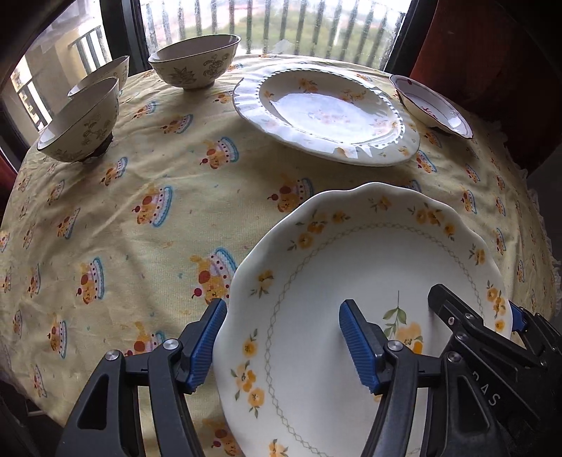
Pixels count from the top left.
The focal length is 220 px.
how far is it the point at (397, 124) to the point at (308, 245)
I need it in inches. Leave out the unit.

7.3

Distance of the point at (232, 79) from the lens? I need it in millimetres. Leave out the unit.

242

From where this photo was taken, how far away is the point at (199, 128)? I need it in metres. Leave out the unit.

0.193

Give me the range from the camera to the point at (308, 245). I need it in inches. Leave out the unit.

5.0

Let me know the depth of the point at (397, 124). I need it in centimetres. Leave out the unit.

18.9

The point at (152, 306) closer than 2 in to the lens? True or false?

False

